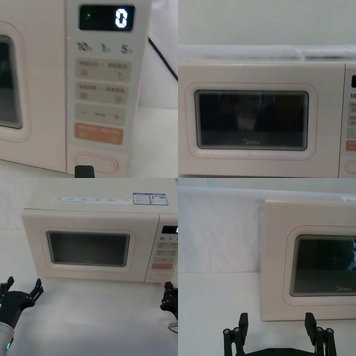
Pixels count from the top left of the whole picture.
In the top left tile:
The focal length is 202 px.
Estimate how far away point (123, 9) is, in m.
0.182
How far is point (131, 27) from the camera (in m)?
0.186
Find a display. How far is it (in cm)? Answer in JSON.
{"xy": [107, 19], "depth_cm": 18.8}
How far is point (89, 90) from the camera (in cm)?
22.2
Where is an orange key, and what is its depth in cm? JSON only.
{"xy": [98, 133], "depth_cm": 24.2}
